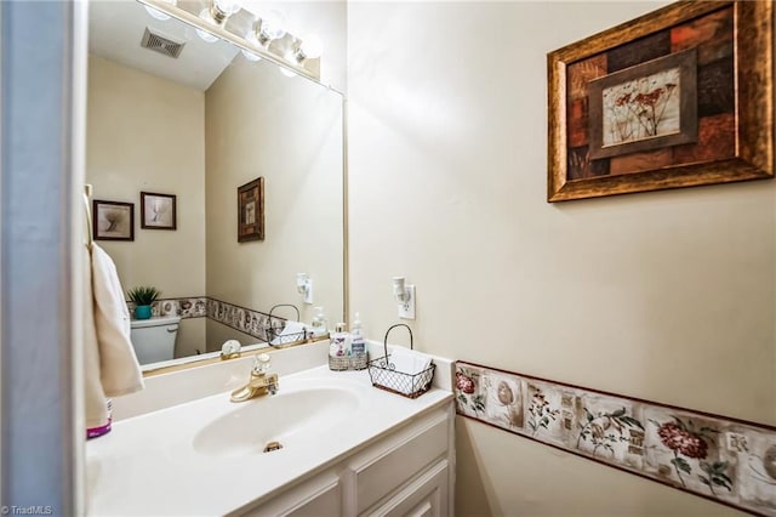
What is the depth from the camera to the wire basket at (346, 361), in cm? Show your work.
Edge pixels: (328, 363), (368, 362)
Physical size across the view: about 15.9 cm
Apparent size = sqrt((368 - 328)^2 + (363 - 362)^2) = 40 px
Focal length: about 340 px
Distance = focal length * physical size / apparent size = 340 * 15.9 / 40 = 135.2 cm
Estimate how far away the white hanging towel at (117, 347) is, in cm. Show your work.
Edge pixels: (95, 242), (95, 428)
Physical size across the view: about 32.6 cm
Apparent size = 428 - 242 = 186 px
Distance = focal length * physical size / apparent size = 340 * 32.6 / 186 = 59.6 cm
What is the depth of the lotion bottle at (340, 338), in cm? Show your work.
Edge pixels: (341, 323), (338, 357)
Physical size across the view: about 13.6 cm
Apparent size = sqrt((341 - 338)^2 + (357 - 323)^2) = 34 px
Distance = focal length * physical size / apparent size = 340 * 13.6 / 34 = 136.0 cm
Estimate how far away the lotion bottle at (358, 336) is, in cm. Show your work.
Edge pixels: (359, 312), (358, 354)
Physical size across the view: about 16.7 cm
Apparent size = sqrt((359 - 358)^2 + (354 - 312)^2) = 42 px
Distance = focal length * physical size / apparent size = 340 * 16.7 / 42 = 135.2 cm
